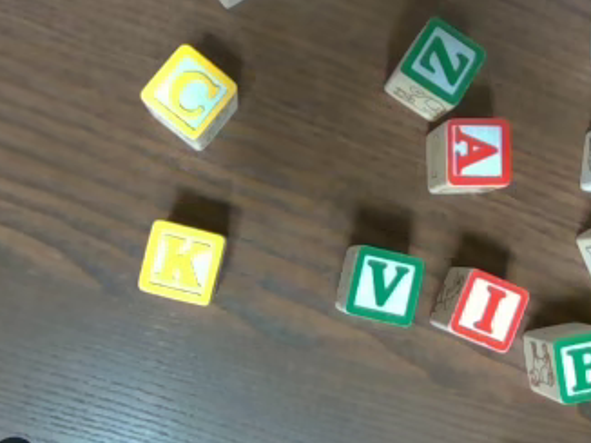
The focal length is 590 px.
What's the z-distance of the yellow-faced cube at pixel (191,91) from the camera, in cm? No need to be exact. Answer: Approximately 24 centimeters
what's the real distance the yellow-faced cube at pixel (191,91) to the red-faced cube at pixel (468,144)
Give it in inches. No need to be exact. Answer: Approximately 5 inches
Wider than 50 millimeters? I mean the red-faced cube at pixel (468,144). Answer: No
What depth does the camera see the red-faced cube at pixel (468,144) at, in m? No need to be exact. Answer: Approximately 0.26 meters
